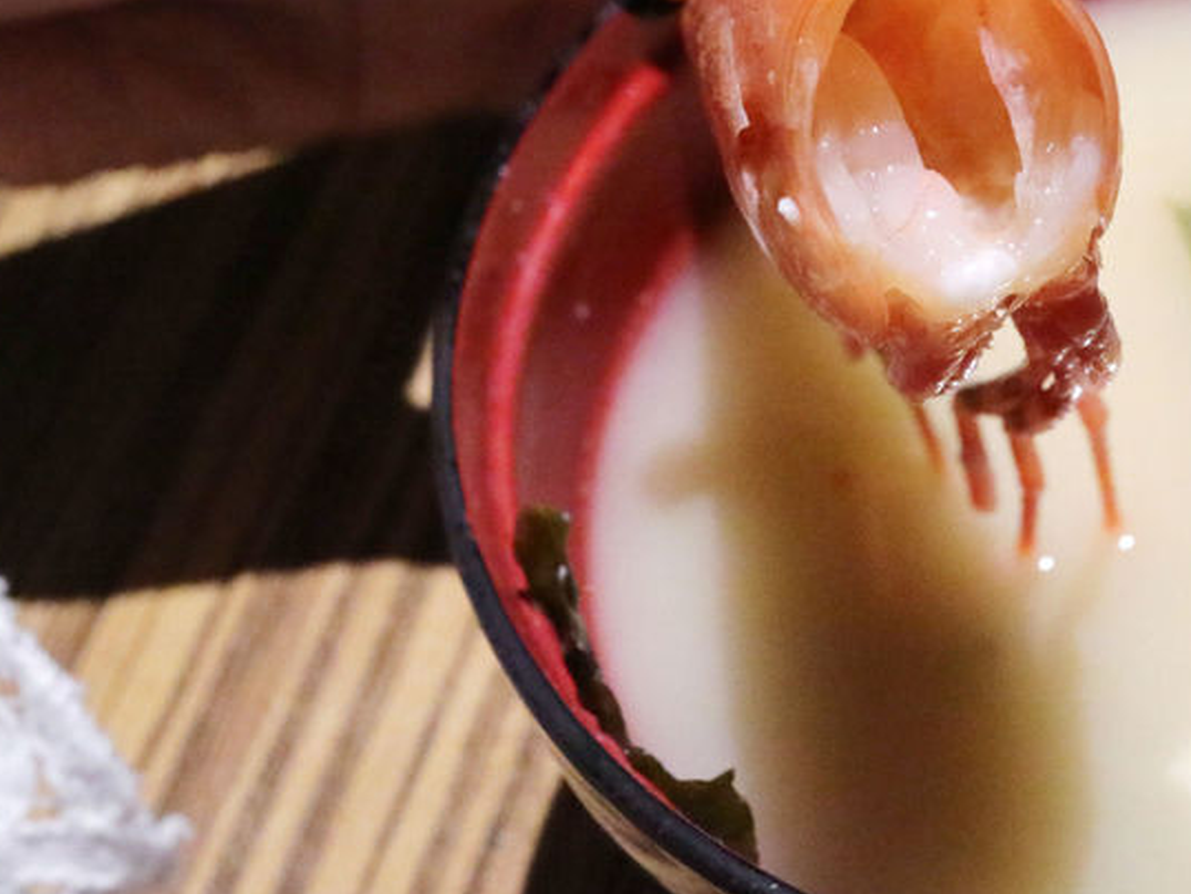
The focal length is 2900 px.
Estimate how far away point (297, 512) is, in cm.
28.6
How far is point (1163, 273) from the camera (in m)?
0.270
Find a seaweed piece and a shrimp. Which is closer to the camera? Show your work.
Seaweed piece: at (596, 693), depth ≈ 22.5 cm
Shrimp: at (906, 131), depth ≈ 20.2 cm
Comparison: 20.2 < 22.5
Answer: shrimp
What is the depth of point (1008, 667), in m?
0.243
